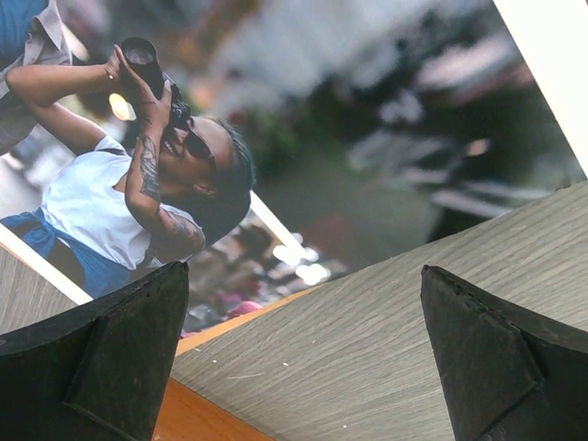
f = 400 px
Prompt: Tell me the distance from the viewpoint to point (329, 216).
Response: 16.3 cm.

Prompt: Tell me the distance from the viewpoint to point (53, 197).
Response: 21.1 cm.

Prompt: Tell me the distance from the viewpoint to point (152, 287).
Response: 11.9 cm.

